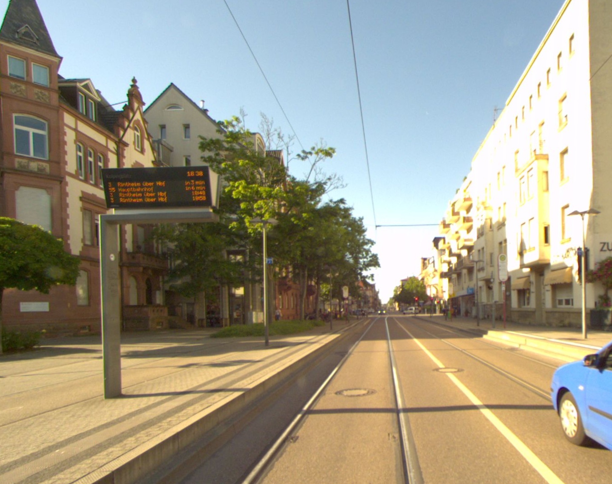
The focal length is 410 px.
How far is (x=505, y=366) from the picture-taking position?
10.0m

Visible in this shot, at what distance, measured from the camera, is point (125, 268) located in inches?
1258

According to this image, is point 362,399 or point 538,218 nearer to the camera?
point 362,399

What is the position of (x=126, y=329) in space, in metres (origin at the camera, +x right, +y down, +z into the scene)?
(-12.06, 6.27, 31.11)

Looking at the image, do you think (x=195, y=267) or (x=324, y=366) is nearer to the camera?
(x=324, y=366)

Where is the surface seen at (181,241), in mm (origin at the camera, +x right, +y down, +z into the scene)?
(-8756, 189, 33380)

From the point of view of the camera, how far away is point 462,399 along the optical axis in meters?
6.54

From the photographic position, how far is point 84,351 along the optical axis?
1843cm

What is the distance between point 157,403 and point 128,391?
180 centimetres

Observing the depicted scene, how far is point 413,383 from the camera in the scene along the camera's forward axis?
837 centimetres

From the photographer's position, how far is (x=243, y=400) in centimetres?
632

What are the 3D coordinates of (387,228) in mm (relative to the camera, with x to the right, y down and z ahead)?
(4006, -645, 19857)

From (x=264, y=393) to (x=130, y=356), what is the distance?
10711mm

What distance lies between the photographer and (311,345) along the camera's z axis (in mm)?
15040

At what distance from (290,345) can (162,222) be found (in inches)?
407

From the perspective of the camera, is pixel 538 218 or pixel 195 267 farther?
pixel 195 267

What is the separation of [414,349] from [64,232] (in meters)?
21.9

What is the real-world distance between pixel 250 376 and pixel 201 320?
105 ft

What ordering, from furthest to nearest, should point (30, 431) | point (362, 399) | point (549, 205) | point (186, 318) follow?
point (186, 318), point (549, 205), point (362, 399), point (30, 431)

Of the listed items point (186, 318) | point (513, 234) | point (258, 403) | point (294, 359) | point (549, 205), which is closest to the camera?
point (258, 403)

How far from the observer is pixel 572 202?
71.3ft

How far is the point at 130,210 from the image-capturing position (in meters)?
6.92

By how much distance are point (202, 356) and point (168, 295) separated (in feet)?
91.3
